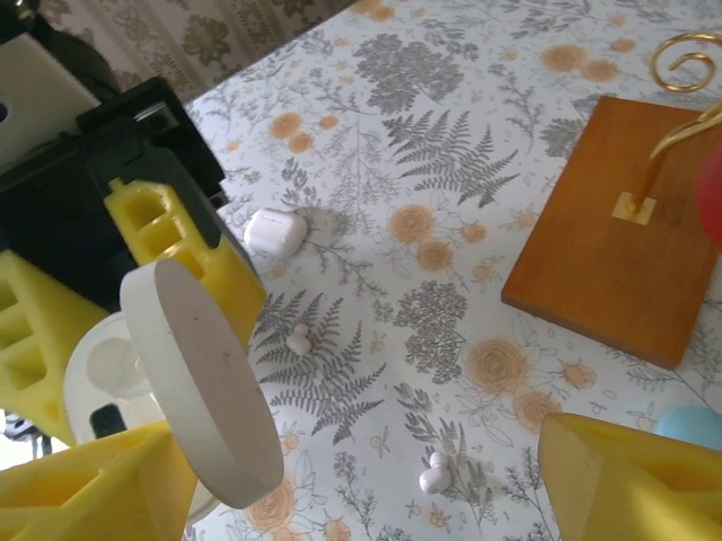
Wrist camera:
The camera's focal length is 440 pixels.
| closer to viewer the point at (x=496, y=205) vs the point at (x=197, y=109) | the point at (x=496, y=205) |
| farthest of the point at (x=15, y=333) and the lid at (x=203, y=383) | the point at (x=15, y=333) |
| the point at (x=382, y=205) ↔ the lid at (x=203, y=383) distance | 345 millimetres |
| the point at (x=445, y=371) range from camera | 332 millimetres |
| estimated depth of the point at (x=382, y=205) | 419 millimetres |
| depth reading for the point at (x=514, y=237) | 367 millimetres |
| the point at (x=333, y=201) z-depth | 440 millimetres |
